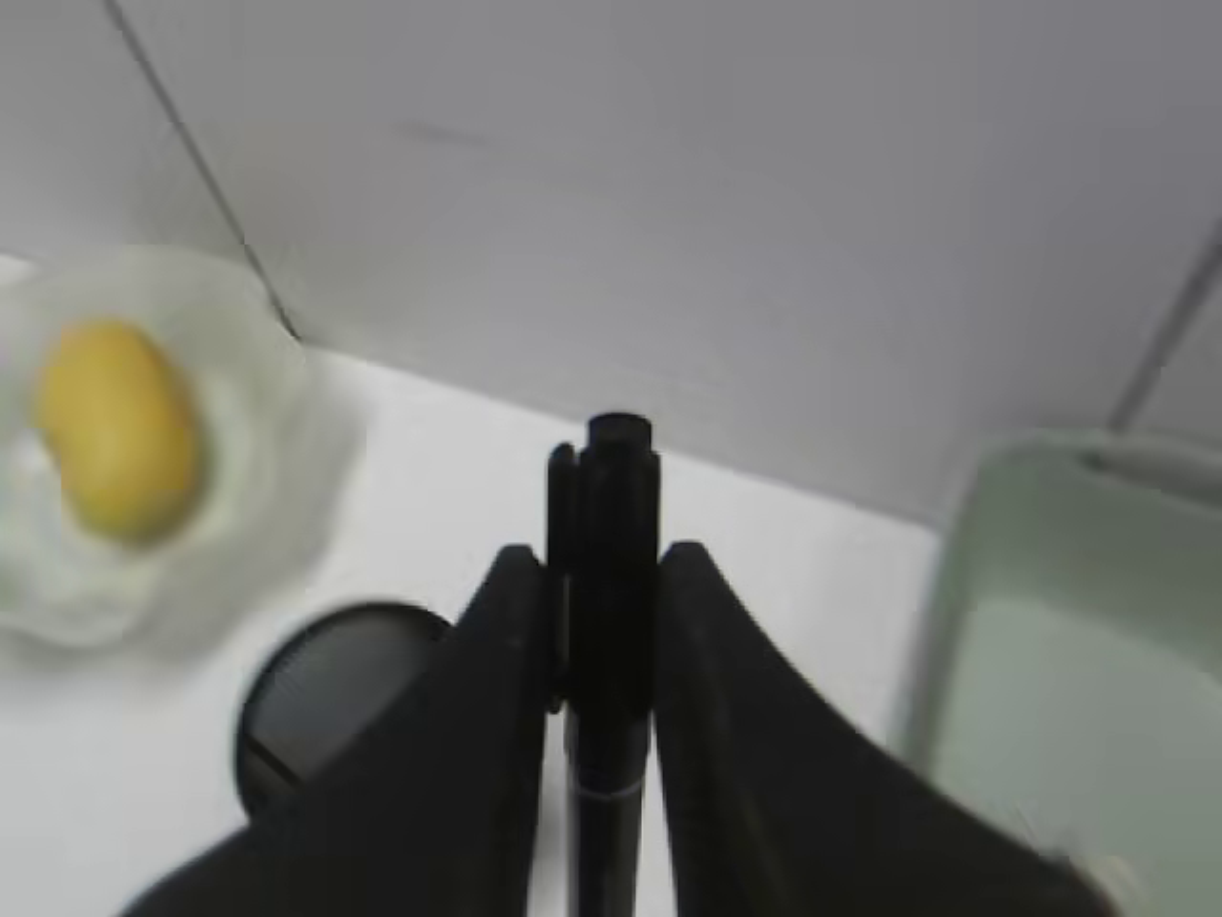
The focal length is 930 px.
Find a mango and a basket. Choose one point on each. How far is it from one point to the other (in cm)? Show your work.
Mango: pixel (121, 426), depth ≈ 40.9 cm
Basket: pixel (1070, 652), depth ≈ 37.1 cm
Gap across the image ≈ 40.3 cm
Depth gap = 40.9 − 37.1 = 3.8 cm
Distance = √(gap across the image² + depth gap²) = √(40.3² + 3.8²) = 40.5 cm
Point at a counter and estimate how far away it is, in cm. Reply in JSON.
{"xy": [461, 476], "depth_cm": 43.3}
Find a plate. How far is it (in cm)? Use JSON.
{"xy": [289, 411], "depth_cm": 45.6}
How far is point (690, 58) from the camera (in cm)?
27.0
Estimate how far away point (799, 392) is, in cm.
38.9
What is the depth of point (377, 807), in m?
0.067
